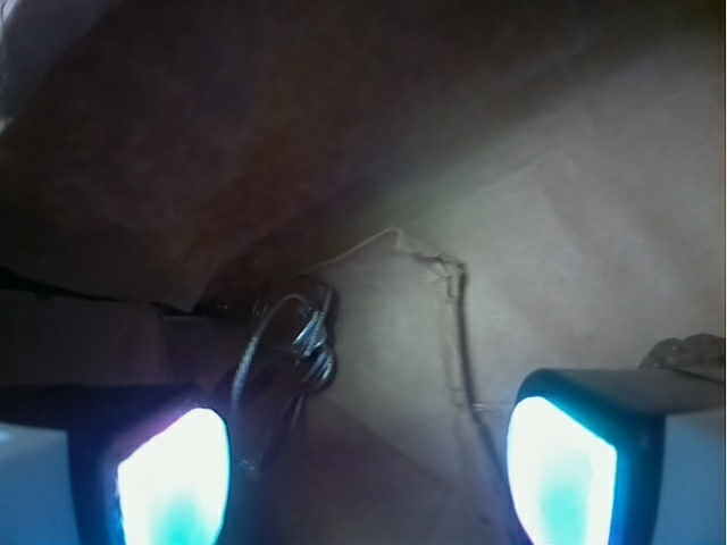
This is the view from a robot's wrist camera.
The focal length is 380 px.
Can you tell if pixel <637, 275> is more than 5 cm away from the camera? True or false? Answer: True.
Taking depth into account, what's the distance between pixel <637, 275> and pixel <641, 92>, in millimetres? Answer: Roughly 48 mm.
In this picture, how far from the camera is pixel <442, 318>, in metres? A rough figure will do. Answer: Roughly 0.10 m.
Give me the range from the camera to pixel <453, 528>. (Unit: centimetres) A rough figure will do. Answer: Roughly 9 cm.
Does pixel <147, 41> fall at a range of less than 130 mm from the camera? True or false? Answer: True.
